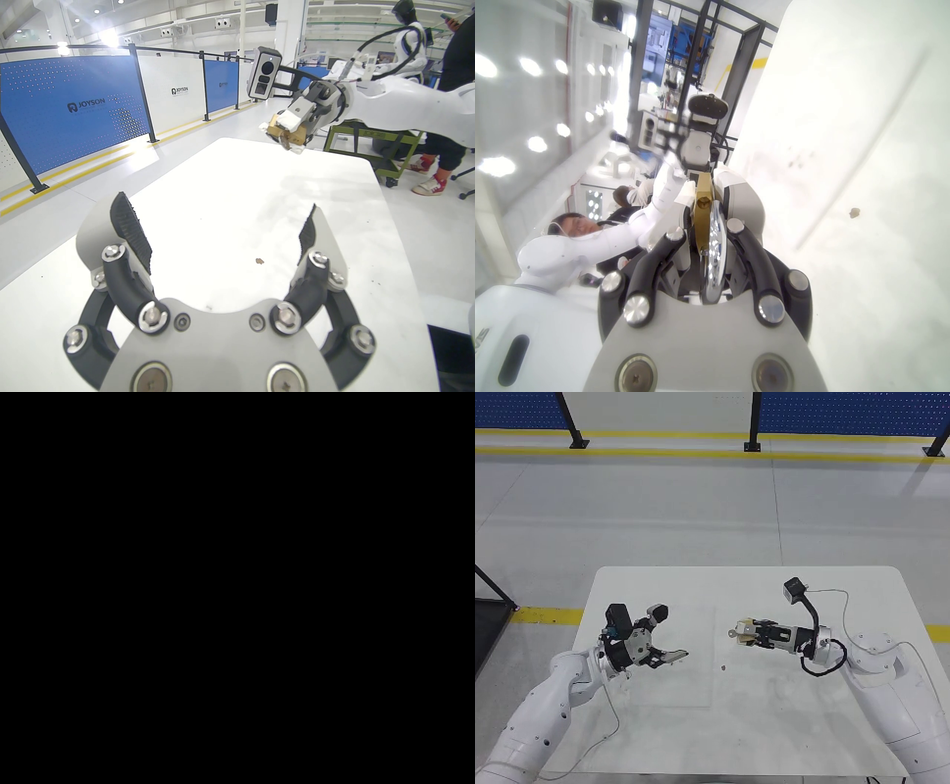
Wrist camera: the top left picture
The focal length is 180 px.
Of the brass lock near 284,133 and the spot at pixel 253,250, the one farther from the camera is the spot at pixel 253,250.
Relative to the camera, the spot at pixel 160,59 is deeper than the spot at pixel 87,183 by 0.61 m.
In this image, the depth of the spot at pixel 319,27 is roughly 4.19 m.
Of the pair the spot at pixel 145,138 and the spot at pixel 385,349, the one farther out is the spot at pixel 145,138.
